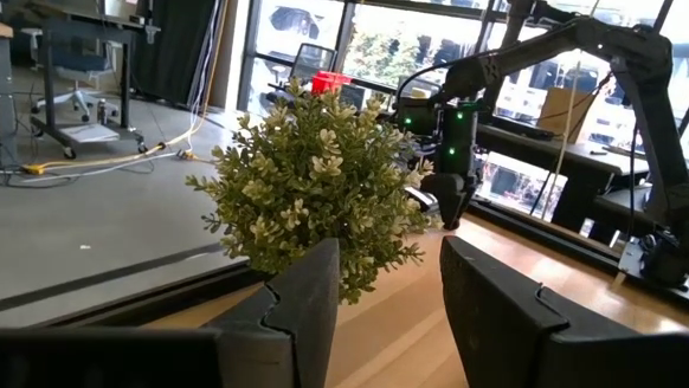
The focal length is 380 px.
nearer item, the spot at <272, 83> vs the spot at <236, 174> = spot at <236, 174>
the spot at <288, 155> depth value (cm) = 28.1
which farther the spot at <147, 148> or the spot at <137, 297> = spot at <147, 148>
